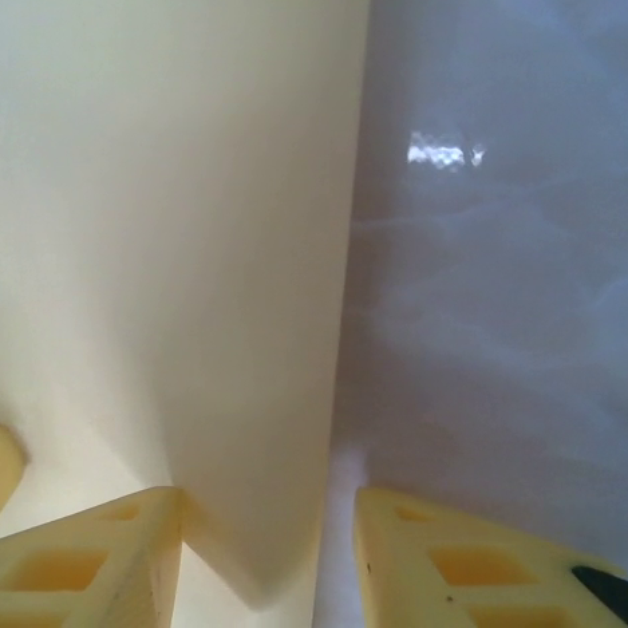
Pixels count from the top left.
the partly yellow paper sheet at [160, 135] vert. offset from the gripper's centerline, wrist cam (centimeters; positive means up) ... 6.1
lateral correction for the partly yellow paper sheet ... left
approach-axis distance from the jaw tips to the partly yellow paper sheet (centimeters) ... 2.2
